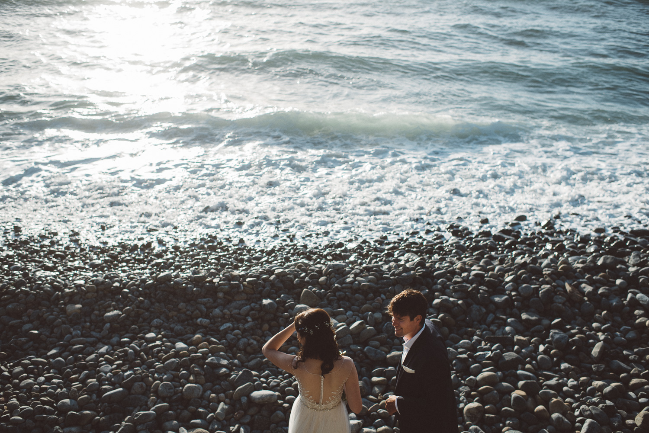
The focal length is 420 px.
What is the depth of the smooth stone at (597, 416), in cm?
436.7
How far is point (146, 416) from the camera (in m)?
4.402
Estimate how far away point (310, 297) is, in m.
6.152
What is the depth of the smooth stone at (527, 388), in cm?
470.7
